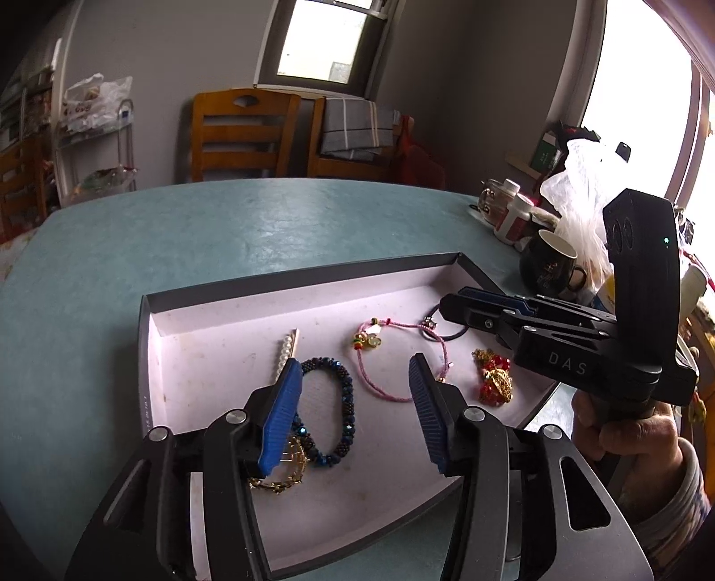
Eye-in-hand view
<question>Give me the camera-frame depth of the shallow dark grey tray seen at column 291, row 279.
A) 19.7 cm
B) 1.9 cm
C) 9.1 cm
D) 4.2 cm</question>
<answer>A</answer>
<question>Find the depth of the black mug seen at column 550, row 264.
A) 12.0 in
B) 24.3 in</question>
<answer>A</answer>
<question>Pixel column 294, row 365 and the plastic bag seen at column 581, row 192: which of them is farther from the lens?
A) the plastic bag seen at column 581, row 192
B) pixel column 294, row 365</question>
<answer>A</answer>
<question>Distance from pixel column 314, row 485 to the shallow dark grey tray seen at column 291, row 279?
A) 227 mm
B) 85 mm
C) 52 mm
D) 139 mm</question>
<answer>D</answer>
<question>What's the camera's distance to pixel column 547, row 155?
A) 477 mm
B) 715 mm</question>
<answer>B</answer>
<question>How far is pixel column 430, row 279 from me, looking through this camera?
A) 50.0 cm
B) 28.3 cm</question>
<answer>B</answer>
